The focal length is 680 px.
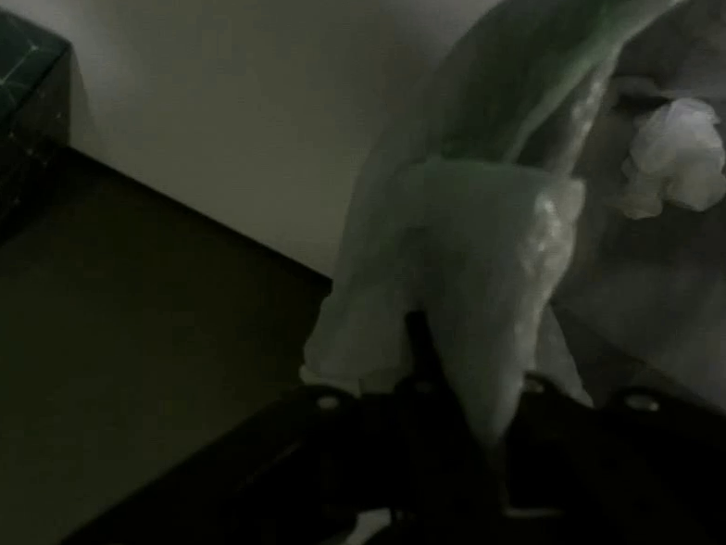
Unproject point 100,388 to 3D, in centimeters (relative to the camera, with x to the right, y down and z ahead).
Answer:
(-20.2, 9.0, 50.7)

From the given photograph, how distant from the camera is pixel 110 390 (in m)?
0.510

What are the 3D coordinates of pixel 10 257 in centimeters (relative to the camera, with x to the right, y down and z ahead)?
(-28.6, -1.3, 53.1)

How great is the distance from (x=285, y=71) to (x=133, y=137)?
0.555ft

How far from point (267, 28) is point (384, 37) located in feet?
0.266

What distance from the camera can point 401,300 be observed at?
18.3 centimetres

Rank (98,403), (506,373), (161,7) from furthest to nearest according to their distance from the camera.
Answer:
(98,403) → (161,7) → (506,373)

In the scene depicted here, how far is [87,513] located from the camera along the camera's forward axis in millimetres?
459

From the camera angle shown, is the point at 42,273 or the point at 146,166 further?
the point at 146,166

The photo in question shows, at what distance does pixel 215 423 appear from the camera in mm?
533

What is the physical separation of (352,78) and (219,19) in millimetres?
98

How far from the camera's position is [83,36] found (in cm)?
50.1

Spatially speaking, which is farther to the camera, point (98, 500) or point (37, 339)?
point (37, 339)

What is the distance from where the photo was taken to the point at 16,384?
18.97 inches

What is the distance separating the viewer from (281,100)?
49.7 cm

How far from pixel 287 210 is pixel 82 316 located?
0.190 meters

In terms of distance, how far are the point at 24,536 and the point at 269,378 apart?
21.8 centimetres

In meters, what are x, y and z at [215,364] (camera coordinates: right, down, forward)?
(-0.124, 0.077, 0.558)

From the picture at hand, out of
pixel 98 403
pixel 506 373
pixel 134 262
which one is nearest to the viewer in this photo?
pixel 506 373

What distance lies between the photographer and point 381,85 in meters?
0.466

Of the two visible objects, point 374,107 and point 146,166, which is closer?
point 374,107

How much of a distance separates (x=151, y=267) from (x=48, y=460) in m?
0.183

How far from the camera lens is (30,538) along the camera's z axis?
43.6cm
